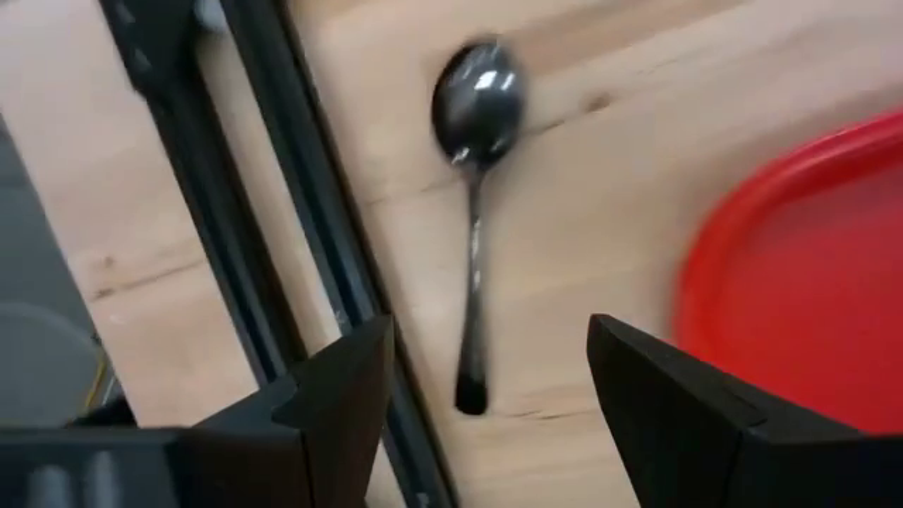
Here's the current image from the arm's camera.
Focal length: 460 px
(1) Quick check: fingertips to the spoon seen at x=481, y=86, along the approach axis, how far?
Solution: 9.4 centimeters
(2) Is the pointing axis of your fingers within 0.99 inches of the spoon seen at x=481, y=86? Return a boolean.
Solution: False
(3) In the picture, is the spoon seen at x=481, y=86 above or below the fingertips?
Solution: Above
